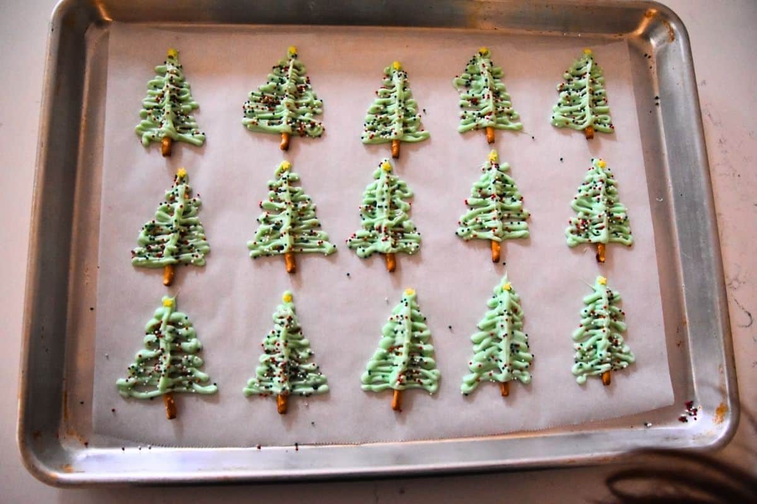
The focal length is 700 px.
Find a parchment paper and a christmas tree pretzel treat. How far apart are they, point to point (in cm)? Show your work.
Parchment paper: at (366, 286), depth ≈ 48.8 cm
Christmas tree pretzel treat: at (286, 360), depth ≈ 46.8 cm
Difference across the image ≈ 7.2 cm
Depth difference = 48.8 - 46.8 = 2.0 cm
Distance = √(difference across the image² + depth difference²) = √(7.2² + 2.0²) = 7.5 cm
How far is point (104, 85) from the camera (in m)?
0.505
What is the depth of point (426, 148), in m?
0.513
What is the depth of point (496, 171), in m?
0.506
